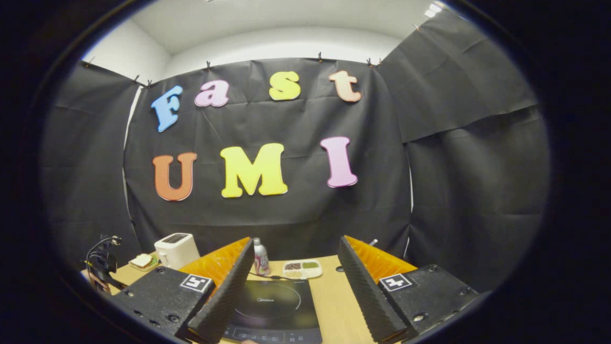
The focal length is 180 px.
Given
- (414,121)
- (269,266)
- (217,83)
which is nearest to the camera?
(269,266)

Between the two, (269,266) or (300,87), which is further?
(300,87)

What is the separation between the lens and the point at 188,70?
3.148ft

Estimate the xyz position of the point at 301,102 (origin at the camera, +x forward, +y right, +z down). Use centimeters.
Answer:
(96.5, -2.0, -47.8)

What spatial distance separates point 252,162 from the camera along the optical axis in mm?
899

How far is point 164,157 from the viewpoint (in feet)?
2.538

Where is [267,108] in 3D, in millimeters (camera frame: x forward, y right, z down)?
(946, -224, -433)

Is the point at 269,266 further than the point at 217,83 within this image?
No

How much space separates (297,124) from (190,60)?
1.448 metres

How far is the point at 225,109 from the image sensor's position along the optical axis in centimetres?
92.1

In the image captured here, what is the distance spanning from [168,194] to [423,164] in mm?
1453

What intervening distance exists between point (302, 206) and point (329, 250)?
33.3 centimetres

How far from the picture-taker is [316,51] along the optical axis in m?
1.107

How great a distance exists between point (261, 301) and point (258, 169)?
0.714 metres

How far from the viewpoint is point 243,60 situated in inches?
40.71

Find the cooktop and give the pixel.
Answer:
(271, 311)

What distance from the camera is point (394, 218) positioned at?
2.911 ft

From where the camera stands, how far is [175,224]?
0.733m
